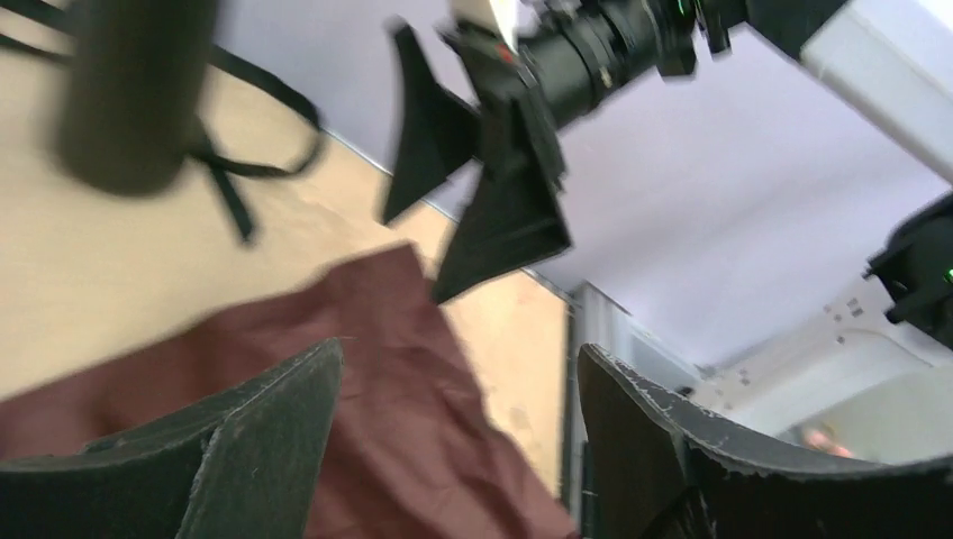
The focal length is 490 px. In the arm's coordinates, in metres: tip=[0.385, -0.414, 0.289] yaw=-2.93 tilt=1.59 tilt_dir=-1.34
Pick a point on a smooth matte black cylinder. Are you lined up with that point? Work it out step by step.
Smooth matte black cylinder: at (124, 140)
Spot straight below the gripper: below the image
Gap right in the image ~ -0.177 m
Gap up in the image ~ 0.221 m
Image right, in the arm's axes = (cos(yaw), sin(yaw)) = (cos(-2.93), sin(-2.93)) = (-0.978, -0.210)
Image up, in the arm's axes = (-sin(yaw), cos(yaw)) = (0.210, -0.978)
Move = gap right * image right + gap up * image up = -0.177 * (-0.978, -0.210) + 0.221 * (0.210, -0.978) = (0.220, -0.179) m
Goal = tip + move = (0.385, -0.414) + (0.220, -0.179) = (0.605, -0.593) m
Length of the move = sqrt(0.220**2 + (-0.179)**2) = 0.284 m
Lined up (within 0.02 m)? 0.284 >= 0.02, so no
